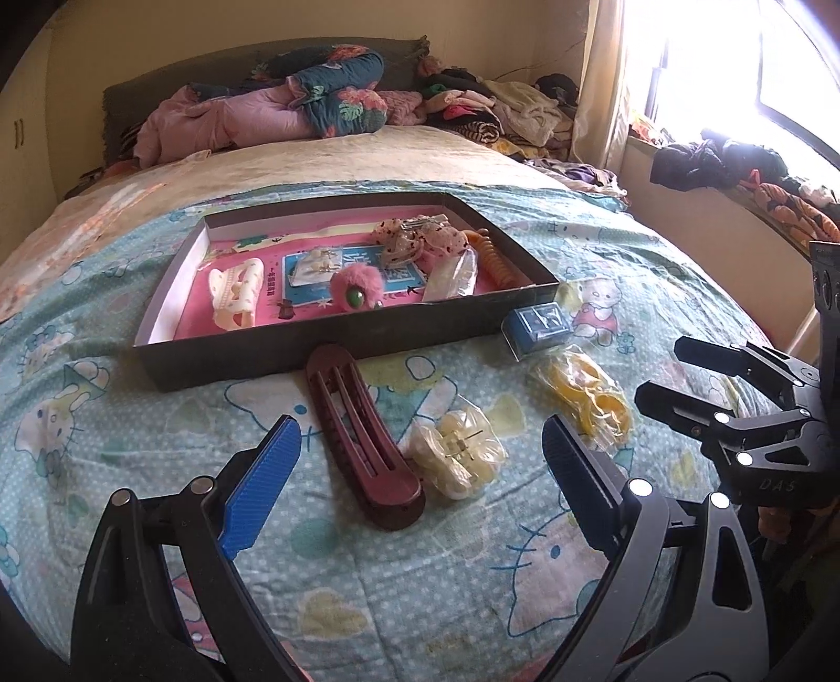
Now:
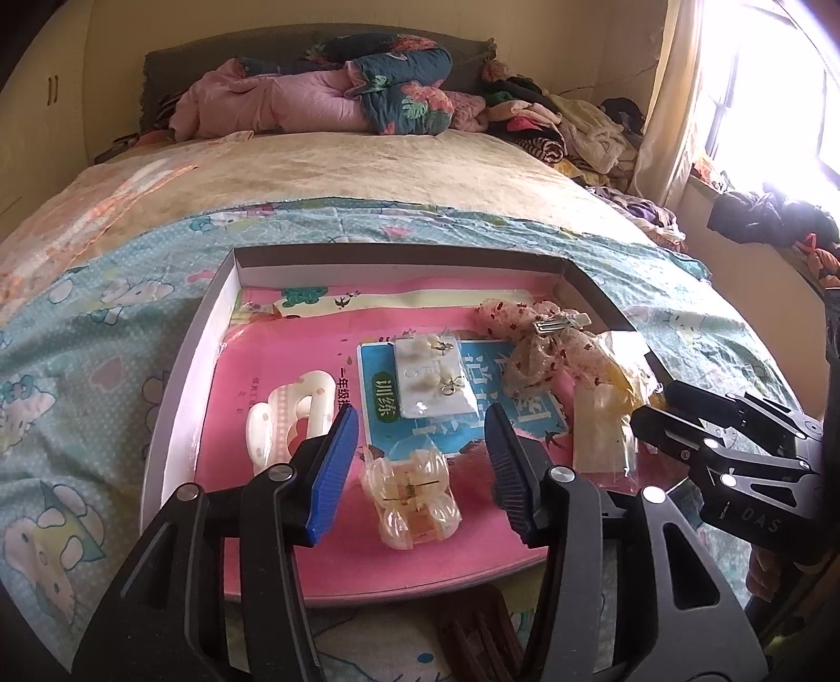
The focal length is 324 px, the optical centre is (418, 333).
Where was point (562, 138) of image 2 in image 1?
[497, 119]
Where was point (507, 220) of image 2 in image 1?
[415, 182]
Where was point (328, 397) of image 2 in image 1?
[257, 267]
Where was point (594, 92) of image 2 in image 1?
[530, 72]
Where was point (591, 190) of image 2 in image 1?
[528, 162]
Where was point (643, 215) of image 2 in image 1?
[581, 178]
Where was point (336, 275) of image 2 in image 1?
[273, 225]
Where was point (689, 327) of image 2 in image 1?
[584, 237]
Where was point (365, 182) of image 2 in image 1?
[303, 174]
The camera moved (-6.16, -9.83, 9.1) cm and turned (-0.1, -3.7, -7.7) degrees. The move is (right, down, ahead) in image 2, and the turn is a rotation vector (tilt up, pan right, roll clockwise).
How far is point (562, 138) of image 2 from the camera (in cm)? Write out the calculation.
Same point in image 1: (497, 119)
Lens distortion: too large to triangulate
Estimated depth ≈ 129.2 cm
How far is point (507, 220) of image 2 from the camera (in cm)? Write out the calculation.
Same point in image 1: (415, 182)
Lens distortion: too large to triangulate
Estimated depth ≈ 42.7 cm
